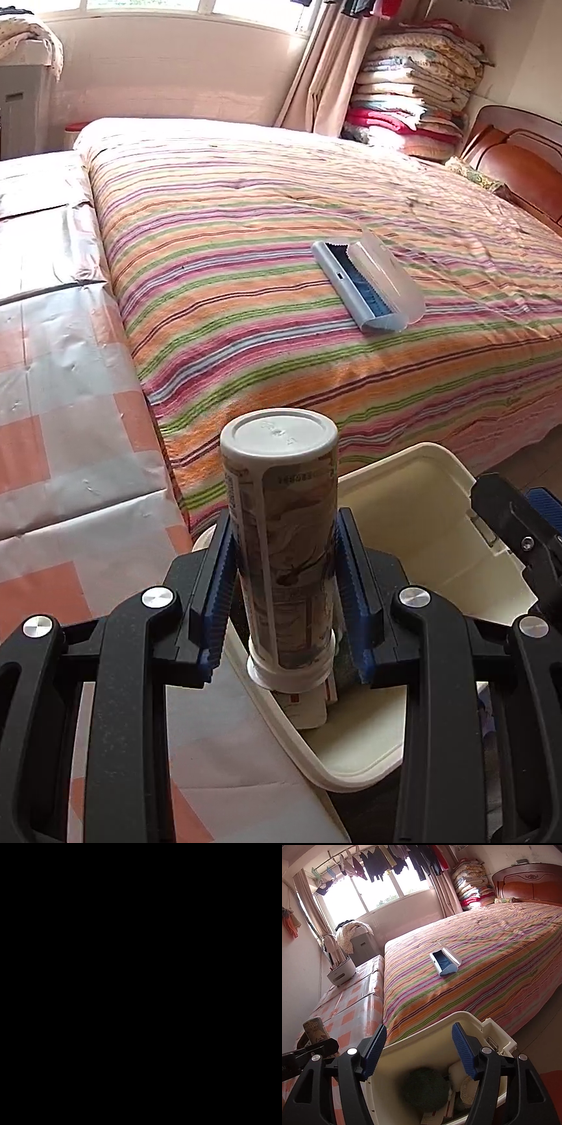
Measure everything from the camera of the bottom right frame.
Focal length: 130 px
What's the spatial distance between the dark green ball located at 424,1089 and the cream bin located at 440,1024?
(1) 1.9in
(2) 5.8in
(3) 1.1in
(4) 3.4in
(2)
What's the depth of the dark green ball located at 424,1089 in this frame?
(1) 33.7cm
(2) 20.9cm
(2)
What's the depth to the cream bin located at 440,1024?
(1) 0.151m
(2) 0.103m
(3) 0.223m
(3)
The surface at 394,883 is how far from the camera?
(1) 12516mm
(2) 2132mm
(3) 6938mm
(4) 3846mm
(2)
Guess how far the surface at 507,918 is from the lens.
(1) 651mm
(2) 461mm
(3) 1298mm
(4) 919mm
(1)
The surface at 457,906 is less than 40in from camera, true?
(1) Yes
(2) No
(2)
